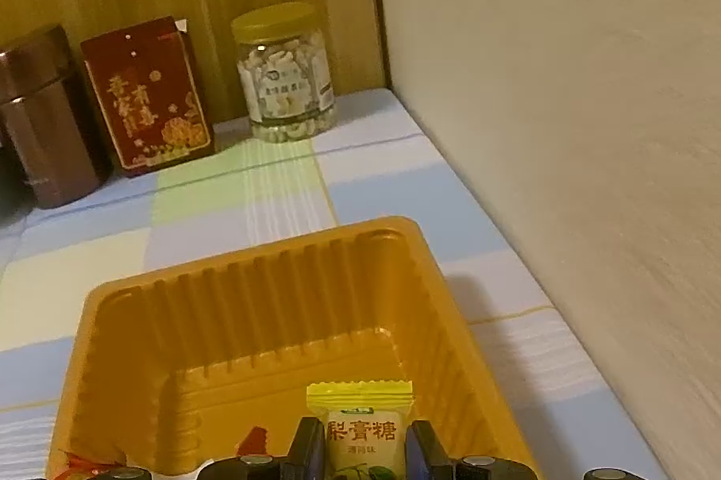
Question: I need the width of the yellow-lidded jar. No need to be exact. Tell me briefly.
Answer: My estimate is 95 mm.

Question: From the camera's point of view, is the yellow candy packet or the brown canister farther away? Tell me briefly.
Answer: It would be the brown canister.

